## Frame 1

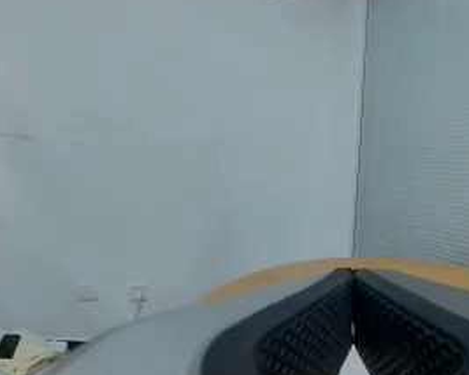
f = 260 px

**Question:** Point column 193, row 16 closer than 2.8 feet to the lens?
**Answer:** no

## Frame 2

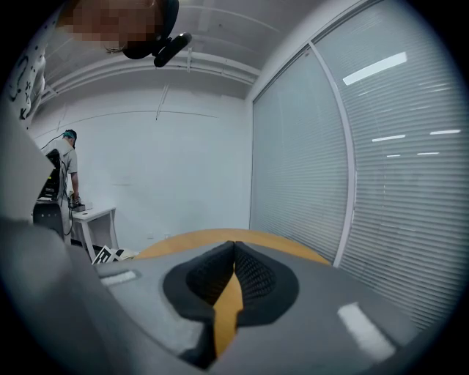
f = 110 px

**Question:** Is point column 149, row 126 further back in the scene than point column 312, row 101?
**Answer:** yes

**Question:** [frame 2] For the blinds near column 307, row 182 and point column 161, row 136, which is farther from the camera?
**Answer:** Point column 161, row 136, by depth.

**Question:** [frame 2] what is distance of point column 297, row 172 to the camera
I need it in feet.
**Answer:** Depth: 2.5 feet.

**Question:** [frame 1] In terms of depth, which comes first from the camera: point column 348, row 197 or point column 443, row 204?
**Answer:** Point column 443, row 204 is in front.

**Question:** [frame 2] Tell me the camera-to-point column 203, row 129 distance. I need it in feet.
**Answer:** About 4.8 feet.

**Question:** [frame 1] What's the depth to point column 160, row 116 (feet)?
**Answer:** Close to 4.5 feet.

